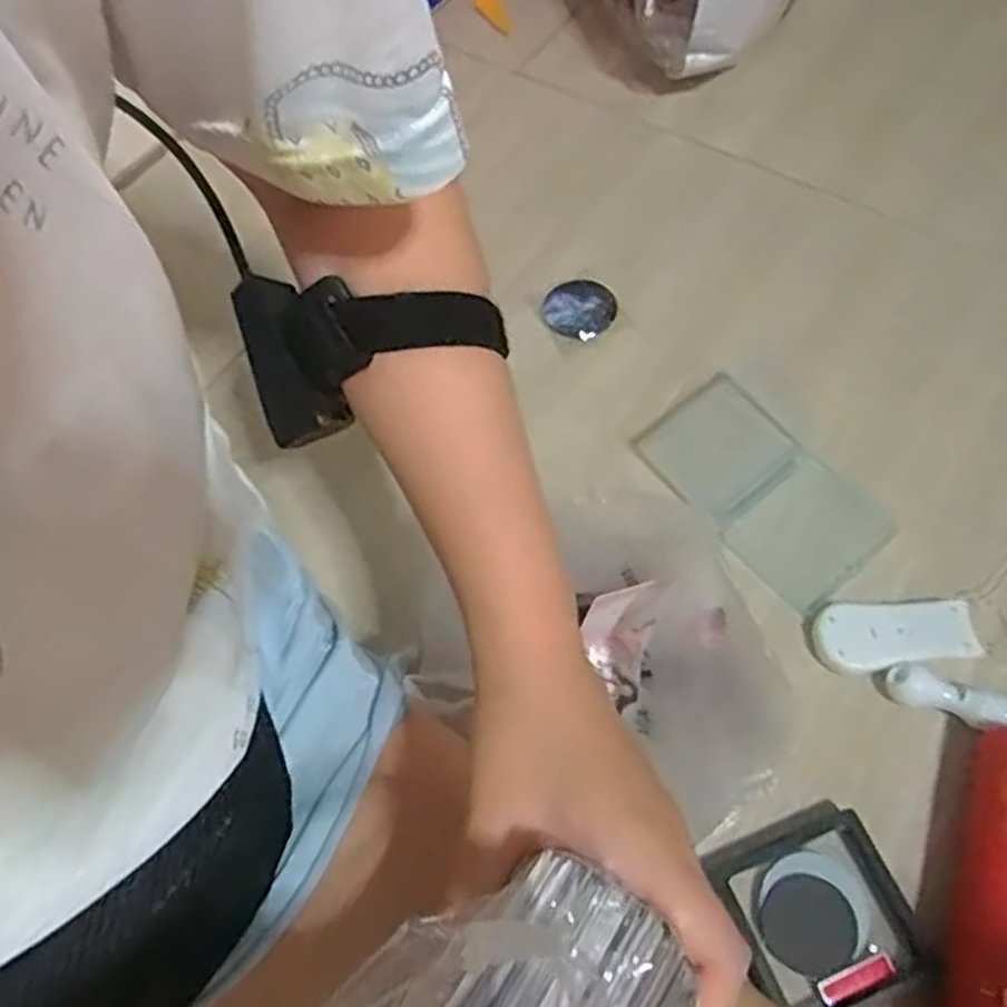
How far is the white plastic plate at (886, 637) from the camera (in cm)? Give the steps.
Opposite edges: (810, 640), (976, 634)
True size ≈ 10.3 cm
Apparent size = √((976 - 810)² + (640 - 634)²) = 166 px
Focal length ≈ 850 px
Distance = focal length × true size / apparent size = 850 × 10.3 / 166 = 52.7 cm
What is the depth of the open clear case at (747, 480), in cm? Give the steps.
Opposite edges: (669, 409), (851, 579)
True size ≈ 17.3 cm
Apparent size = √((851 - 669)² + (579 - 409)²) = 249 px
Distance = focal length × true size / apparent size = 850 × 17.3 / 249 = 59.1 cm
